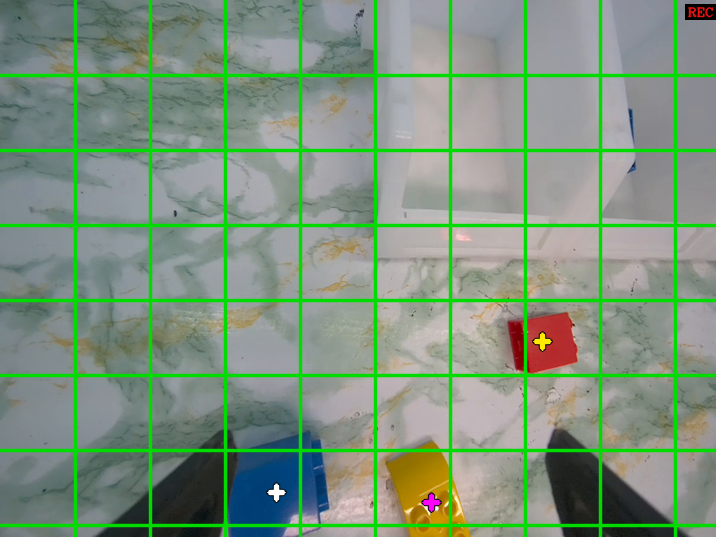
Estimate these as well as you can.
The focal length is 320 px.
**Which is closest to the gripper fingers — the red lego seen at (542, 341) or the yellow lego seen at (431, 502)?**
yellow lego

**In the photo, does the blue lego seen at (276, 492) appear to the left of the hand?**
Yes

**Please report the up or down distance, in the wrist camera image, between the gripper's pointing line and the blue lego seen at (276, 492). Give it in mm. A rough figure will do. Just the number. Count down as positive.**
+66

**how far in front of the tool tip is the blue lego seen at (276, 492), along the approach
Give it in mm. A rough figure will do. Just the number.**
26

